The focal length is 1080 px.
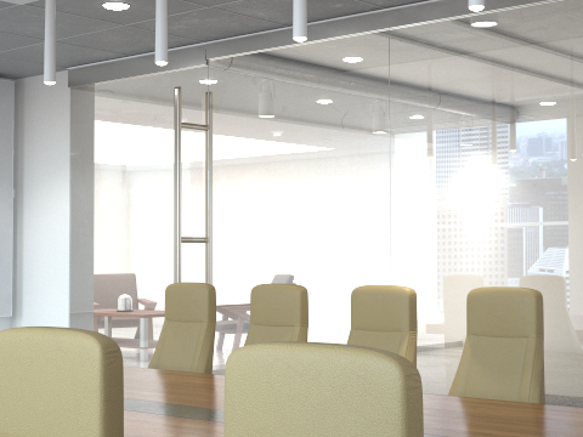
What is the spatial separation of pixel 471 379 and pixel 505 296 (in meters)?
0.47

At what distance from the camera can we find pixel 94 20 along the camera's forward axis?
8773mm

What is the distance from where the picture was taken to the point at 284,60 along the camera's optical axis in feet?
29.8

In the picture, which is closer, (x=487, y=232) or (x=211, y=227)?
(x=487, y=232)

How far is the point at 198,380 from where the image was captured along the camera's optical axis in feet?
19.5

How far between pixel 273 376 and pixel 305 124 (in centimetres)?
696

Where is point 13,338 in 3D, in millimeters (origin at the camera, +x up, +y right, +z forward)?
(-284, -658, 2586)

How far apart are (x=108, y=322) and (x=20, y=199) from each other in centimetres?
196

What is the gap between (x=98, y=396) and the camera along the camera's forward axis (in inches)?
93.4

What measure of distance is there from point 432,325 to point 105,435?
19.2ft

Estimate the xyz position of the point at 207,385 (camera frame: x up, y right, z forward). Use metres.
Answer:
(-0.88, -0.44, 5.71)

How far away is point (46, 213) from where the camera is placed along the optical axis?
11.2 metres

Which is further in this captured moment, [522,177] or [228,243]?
[228,243]

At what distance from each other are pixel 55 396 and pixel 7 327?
944 centimetres

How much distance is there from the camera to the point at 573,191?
730 centimetres

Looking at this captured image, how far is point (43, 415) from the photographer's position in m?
2.50

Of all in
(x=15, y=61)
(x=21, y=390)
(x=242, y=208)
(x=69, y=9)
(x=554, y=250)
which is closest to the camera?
(x=21, y=390)

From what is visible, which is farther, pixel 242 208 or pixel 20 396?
pixel 242 208

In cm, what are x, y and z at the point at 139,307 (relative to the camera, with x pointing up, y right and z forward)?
(-84, -143, 1022)

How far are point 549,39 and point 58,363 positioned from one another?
572 centimetres

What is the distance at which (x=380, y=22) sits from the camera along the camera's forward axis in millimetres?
8387

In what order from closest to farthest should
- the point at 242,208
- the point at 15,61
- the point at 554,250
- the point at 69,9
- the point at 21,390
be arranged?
the point at 21,390, the point at 554,250, the point at 69,9, the point at 242,208, the point at 15,61

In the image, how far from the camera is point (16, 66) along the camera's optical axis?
10.9 m
